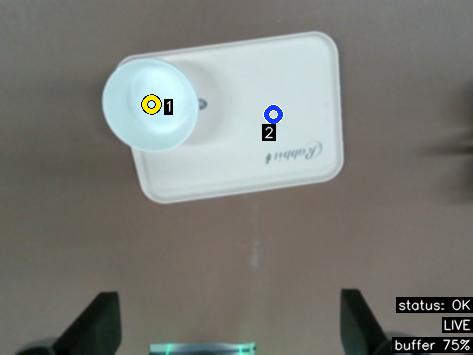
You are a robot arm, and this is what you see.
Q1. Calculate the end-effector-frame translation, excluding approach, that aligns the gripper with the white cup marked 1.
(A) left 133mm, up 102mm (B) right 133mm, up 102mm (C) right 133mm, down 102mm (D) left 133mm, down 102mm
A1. A

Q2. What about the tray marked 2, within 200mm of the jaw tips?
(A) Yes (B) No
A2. B

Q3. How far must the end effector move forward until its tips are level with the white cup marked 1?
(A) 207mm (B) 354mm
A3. B

